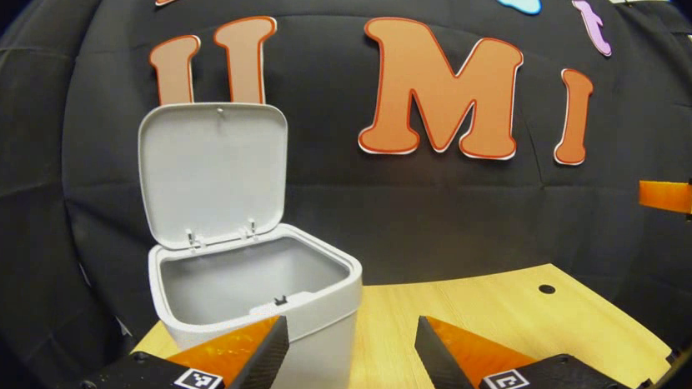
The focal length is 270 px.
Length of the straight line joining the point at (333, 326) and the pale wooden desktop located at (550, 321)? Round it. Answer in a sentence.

The distance separating the point at (333, 326) and the pale wooden desktop located at (550, 321) is roughly 51 centimetres.

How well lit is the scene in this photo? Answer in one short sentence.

The scene is lit well enough to see the main objects clearly.

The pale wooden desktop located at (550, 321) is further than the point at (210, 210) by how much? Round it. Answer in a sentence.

The camera's distance to the pale wooden desktop located at (550, 321) is greater than its distance to the point at (210, 210) by 6 centimetres.

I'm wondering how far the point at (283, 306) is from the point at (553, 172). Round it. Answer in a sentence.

The 3D distance between the point at (553, 172) and the point at (283, 306) comes to 71 centimetres.

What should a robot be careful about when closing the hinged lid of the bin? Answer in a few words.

Push gently, without straining the hinges

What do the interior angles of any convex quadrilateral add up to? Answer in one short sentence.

They add up to 360 degrees.

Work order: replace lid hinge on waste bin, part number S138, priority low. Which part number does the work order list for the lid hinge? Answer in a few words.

Part number S138

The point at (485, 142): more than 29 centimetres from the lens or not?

Yes.

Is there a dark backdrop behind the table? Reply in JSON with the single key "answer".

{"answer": "yes"}

